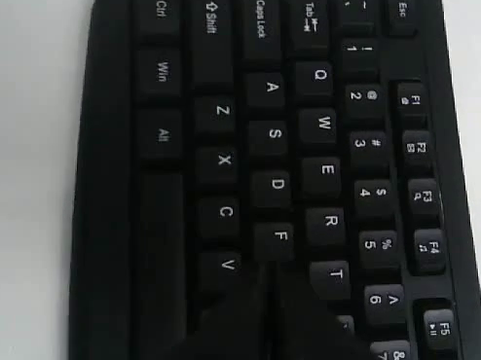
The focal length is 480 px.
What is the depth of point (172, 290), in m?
0.16
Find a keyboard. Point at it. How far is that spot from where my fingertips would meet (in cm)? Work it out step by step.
Where the fingertips would meet: at (270, 321), depth ≈ 12.0 cm
Keyboard: at (268, 121), depth ≈ 17.7 cm
Ahead = object depth − fingertip depth = 17.7 − 12.0 = 5.7 cm
Right of the fingertips ≈ 0.0 cm
Down from the fingertips ≈ -5.8 cm
Distance = √(ahead² + right² + down²) = √(5.7² + 0.0² + (-5.8)²) = 8.1 cm
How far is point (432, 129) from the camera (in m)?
0.19
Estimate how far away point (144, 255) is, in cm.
16.4
